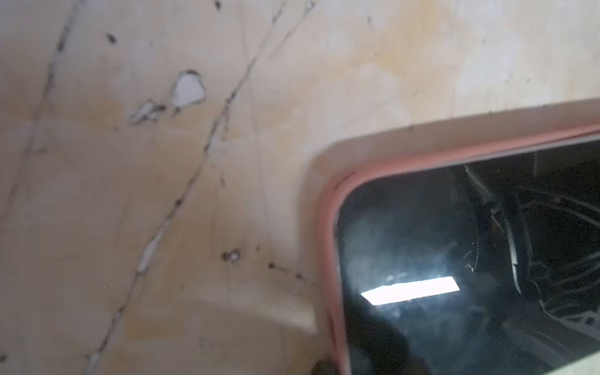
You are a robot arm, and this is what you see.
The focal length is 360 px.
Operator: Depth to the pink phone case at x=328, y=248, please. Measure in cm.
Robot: I'd say 8.8 cm.
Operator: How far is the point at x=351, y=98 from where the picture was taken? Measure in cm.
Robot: The depth is 8.8 cm.
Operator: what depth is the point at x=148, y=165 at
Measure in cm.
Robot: Its depth is about 8.1 cm.
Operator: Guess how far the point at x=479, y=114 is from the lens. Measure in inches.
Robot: Its depth is about 3.9 in.
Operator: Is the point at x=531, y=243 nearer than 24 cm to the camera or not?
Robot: Yes
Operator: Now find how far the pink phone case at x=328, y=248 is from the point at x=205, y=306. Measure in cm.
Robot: That's roughly 3.0 cm.
